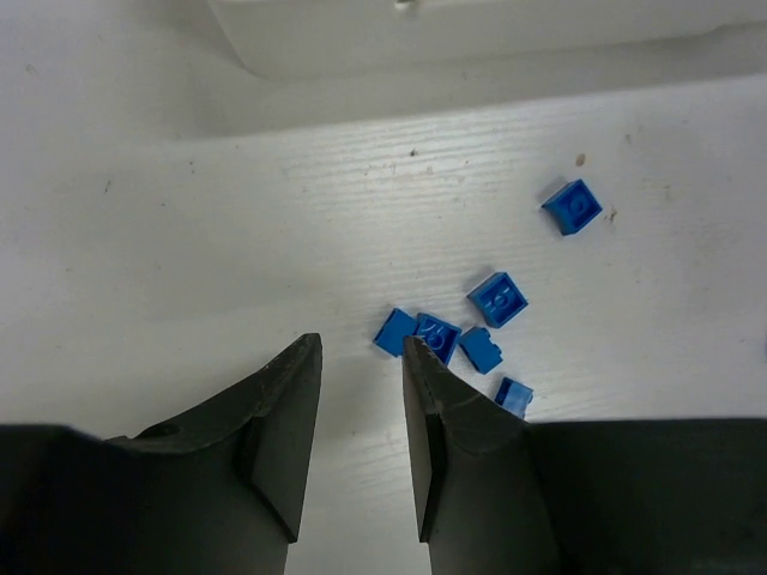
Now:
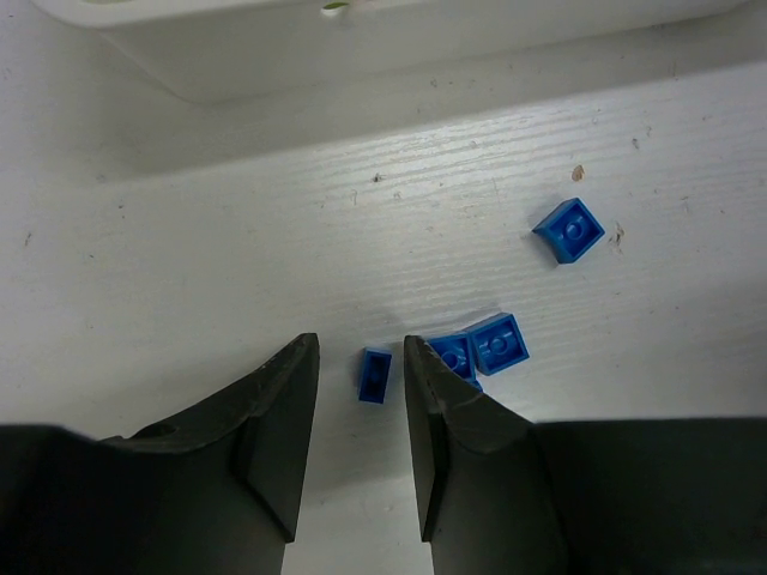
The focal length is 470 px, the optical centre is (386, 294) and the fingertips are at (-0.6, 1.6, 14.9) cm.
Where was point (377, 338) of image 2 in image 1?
[407, 290]
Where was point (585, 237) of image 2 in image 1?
[586, 213]
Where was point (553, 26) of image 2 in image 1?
[568, 34]
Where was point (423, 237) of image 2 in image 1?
[450, 206]
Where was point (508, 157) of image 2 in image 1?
[523, 142]
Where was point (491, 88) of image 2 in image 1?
[512, 83]
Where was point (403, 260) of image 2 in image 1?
[432, 225]
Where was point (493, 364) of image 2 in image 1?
[500, 318]
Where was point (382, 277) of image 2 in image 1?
[414, 238]
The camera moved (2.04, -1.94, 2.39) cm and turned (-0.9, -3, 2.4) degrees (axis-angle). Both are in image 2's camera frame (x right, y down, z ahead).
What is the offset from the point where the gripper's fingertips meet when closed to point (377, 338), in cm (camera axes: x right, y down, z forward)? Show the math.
In image 1: (407, 290)
Lens distortion: small
Corrected for the turn = (407, 290) rotated by (0.9, 3, -2.4) degrees = (431, 281)
Disparity in y = 281 - 338 = -57 px
Pixels from centre = 281 - 294 = -13 px
Depth = (focal length * move down - pixels from centre * move ahead) / disparity = (470 * (-1.94) - (-13) * 2.39) / (-57) = (-911.8 - (-31.07)) / (-57) = -880.73 / (-57) = 15.5 cm
Right of the camera = (x - centre x) * depth / focal length = (377 - 386) * 15.5 / 470 = -0.3 cm
Down from the camera = (y - centre y) * depth / focal length = (338 - 294) * 15.5 / 470 = 1.5 cm
Offset = (right, down, depth) - fingertips = (-0.3, 1.5, 15.5) - (-0.6, 1.6, 14.9) = (0.3, -0.1, 0.6) cm
Between the fingers? yes
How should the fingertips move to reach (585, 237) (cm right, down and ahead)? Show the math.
In image 1: (586, 213)
Lens distortion: small
Corrected for the turn = (586, 213) rotated by (0.9, 3, -2.4) degrees = (613, 194)
Disparity in y = 194 - 237 = -43 px
Pixels from centre = 194 - 294 = -100 px
Depth = (focal length * move down - pixels from centre * move ahead) / disparity = (470 * (-1.94) - (-100) * 2.39) / (-43) = (-911.8 - (-239)) / (-43) = -672.8 / (-43) = 15.6 cm
Right of the camera = (x - centre x) * depth / focal length = (585 - 386) * 15.6 / 470 = 6.6 cm
Down from the camera = (y - centre y) * depth / focal length = (237 - 294) * 15.6 / 470 = -1.9 cm
Offset = (right, down, depth) - fingertips = (6.6, -1.9, 15.6) - (-0.6, 1.6, 14.9) = (7.2, -3.5, 0.7) cm
Between the fingers? no
